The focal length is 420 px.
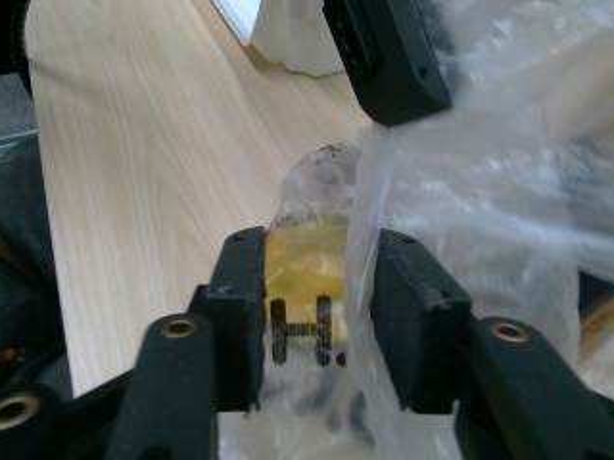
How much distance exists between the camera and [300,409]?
0.587 ft

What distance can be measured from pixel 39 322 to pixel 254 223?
20.0 cm

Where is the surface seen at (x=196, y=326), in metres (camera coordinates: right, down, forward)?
(-0.019, 0.016, 0.069)

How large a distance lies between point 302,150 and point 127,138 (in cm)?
12.2

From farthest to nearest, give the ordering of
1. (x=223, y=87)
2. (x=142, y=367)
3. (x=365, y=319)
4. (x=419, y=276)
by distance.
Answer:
(x=223, y=87)
(x=365, y=319)
(x=419, y=276)
(x=142, y=367)

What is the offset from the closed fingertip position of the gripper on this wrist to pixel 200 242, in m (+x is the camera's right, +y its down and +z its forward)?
(-0.061, 0.001, 0.120)

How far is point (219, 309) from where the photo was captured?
7.4 cm

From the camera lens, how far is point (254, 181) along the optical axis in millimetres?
263

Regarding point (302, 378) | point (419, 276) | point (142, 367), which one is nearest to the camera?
point (142, 367)

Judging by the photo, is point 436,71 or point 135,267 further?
point 135,267

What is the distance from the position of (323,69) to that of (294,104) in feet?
0.14

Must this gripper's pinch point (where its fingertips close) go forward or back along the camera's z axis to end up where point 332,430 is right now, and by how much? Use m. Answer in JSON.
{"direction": "forward", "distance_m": 0.064}

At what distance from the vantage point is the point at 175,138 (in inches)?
11.16

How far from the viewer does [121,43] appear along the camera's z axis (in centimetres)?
35.5

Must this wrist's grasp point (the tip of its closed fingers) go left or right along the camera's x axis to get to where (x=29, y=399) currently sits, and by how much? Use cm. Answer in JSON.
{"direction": "left", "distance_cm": 3.9}

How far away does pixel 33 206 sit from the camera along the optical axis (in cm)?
35.6

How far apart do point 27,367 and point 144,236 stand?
0.16 m

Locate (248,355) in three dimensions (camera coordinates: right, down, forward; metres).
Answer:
(-0.011, 0.023, 0.075)

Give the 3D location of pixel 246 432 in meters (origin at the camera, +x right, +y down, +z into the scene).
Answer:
(-0.025, 0.085, 0.173)

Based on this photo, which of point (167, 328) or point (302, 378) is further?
point (302, 378)

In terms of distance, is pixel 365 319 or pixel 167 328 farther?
pixel 365 319

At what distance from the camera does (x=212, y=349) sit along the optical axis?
2.52 inches

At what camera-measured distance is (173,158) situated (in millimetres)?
272

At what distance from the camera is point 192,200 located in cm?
25.1

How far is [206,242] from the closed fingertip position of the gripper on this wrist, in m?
0.13

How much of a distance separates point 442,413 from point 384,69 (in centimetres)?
7.0

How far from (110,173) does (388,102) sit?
0.22 meters
